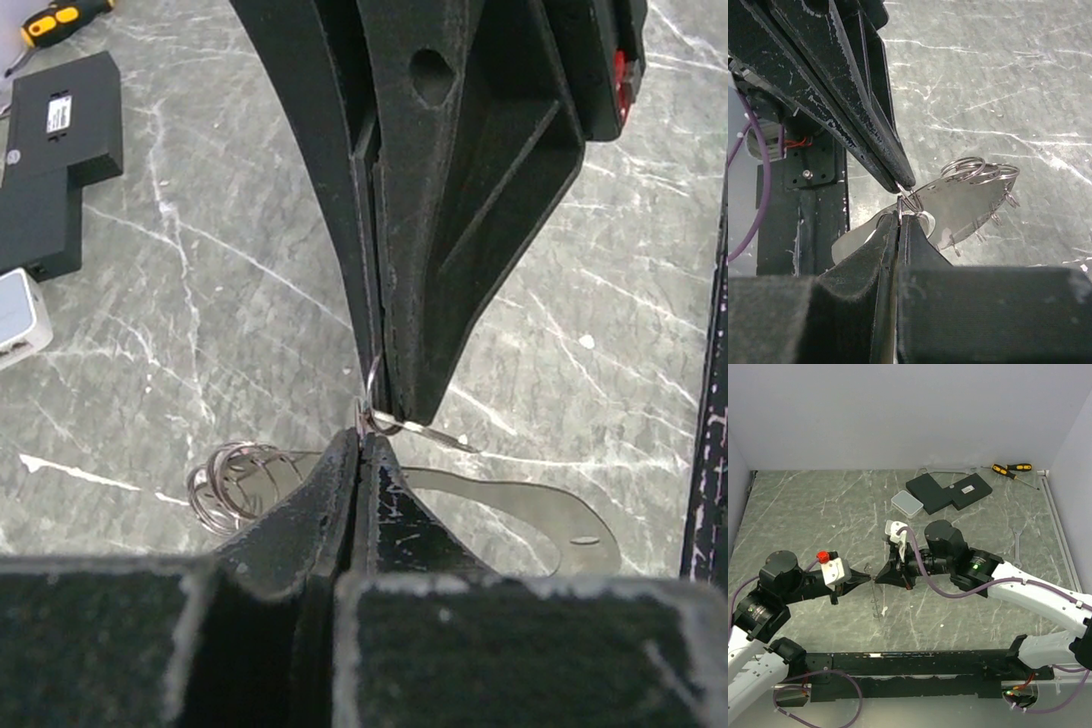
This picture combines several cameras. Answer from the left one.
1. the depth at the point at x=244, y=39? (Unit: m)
Approximately 0.666 m.
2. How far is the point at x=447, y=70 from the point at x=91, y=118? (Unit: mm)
Close to 588 mm.
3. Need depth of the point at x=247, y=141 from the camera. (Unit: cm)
The point at x=247, y=141 sits about 58.7 cm away.
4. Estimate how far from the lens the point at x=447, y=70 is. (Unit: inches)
Somewhere near 4.4 in.
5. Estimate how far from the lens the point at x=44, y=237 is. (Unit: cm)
I'd say 53.7 cm.
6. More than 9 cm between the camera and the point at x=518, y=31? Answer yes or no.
yes
